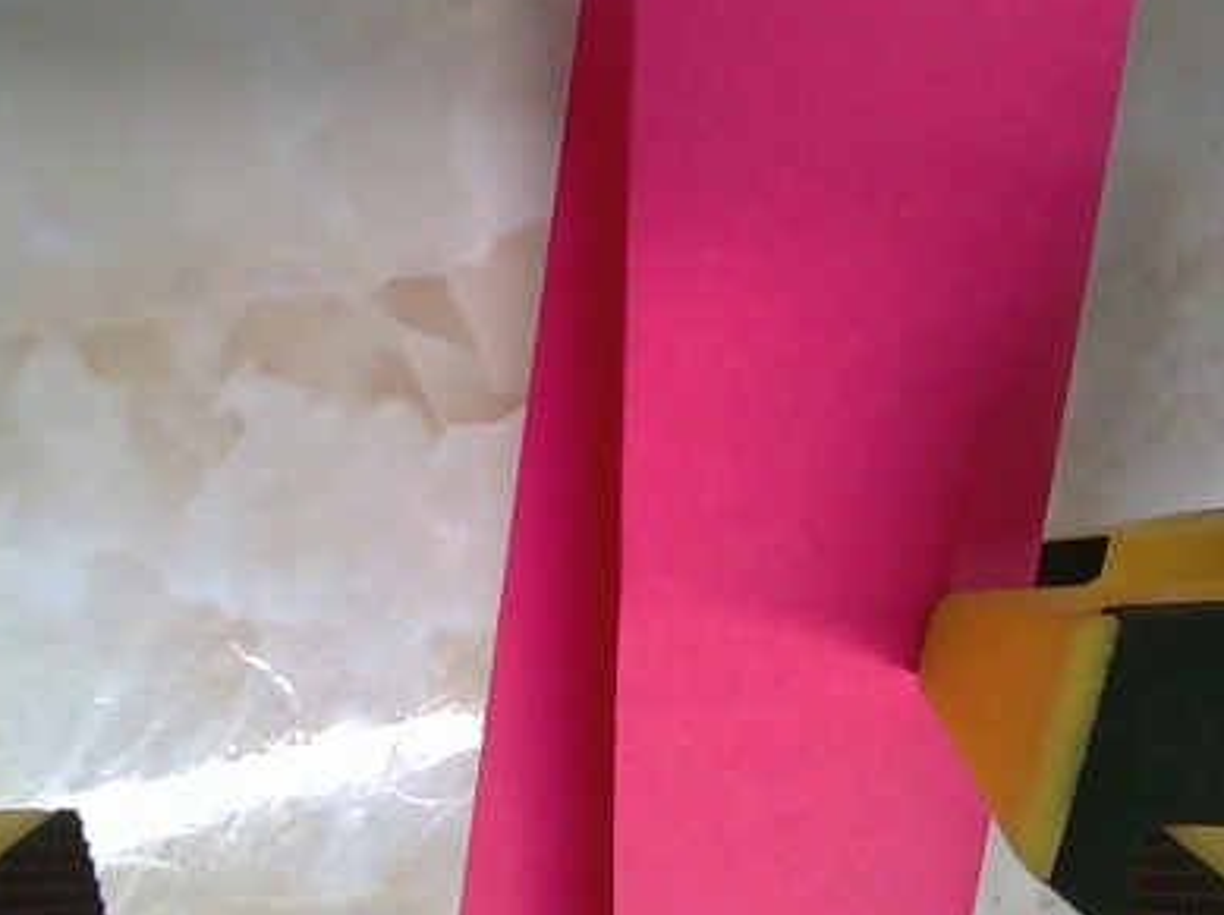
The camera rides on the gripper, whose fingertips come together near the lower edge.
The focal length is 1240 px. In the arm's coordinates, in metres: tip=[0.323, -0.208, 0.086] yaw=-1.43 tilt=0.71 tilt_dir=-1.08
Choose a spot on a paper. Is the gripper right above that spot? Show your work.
Paper: pixel (844, 117)
Going straight down, the gripper lands at: (234, 603)
Error right in the image ≈ 0.077 m
Error up in the image ≈ 0.058 m
Image right, in the arm's axes = (cos(yaw), sin(yaw)) = (cos(-1.43), sin(-1.43)) = (0.140, -0.990)
Image up, in the arm's axes = (-sin(yaw), cos(yaw)) = (0.990, 0.140)
Move = error right × image right + error up × image up = 0.077 × (0.140, -0.990) + 0.058 × (0.990, 0.140) = (0.068, -0.068) m
New position = tip + move = (0.323, -0.208) + (0.068, -0.068) = (0.391, -0.276) m
Length of the move = √(0.068² + (-0.068)²) = 0.096 m
Lined up (within 0.02 m)? 0.096 ≥ 0.02, so no
